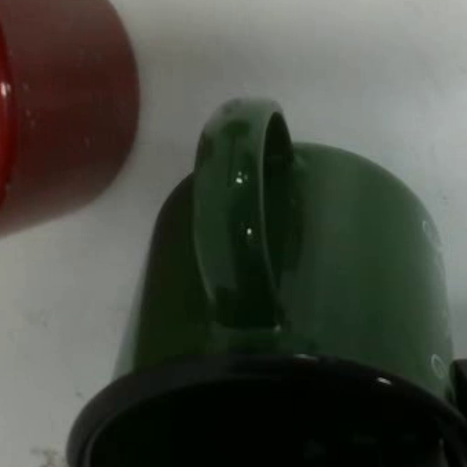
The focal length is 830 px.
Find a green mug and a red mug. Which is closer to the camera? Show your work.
Green mug: at (289, 338), depth ≈ 14.5 cm
Red mug: at (7, 76), depth ≈ 17.5 cm
Depths: 14.5 < 17.5
Answer: green mug
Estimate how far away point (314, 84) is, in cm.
24.9
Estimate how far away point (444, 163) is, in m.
0.250
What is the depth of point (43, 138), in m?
0.192
